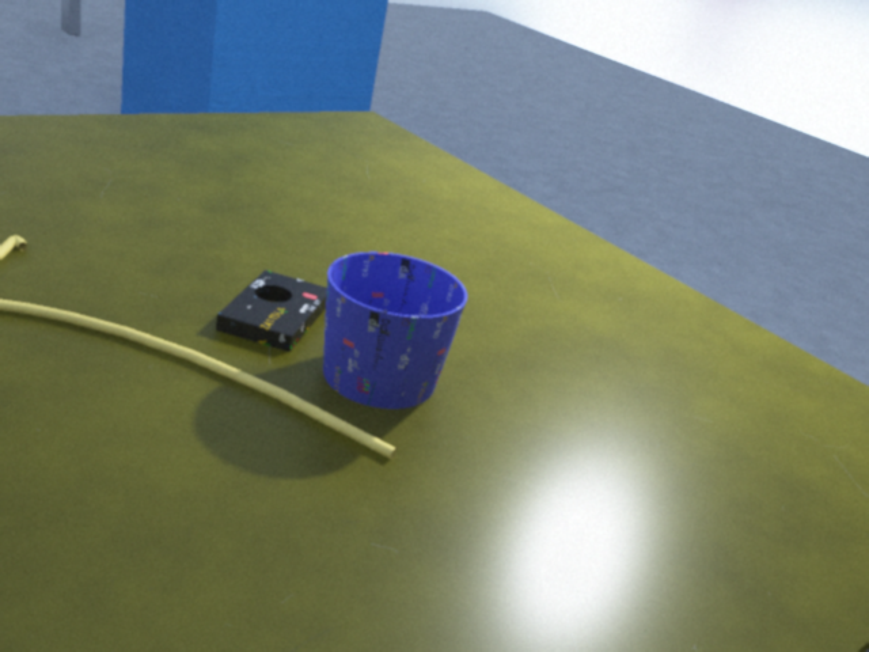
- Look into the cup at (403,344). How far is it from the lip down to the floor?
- 0.06 m.
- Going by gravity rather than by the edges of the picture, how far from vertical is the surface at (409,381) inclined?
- 6 deg.
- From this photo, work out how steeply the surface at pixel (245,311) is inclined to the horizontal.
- 0 deg.
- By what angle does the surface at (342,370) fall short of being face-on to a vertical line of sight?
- 84 deg.
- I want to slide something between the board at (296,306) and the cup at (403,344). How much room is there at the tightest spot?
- 0.02 m.
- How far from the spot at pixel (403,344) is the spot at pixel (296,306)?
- 0.12 m.
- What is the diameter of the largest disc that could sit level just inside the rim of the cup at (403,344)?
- 0.08 m.
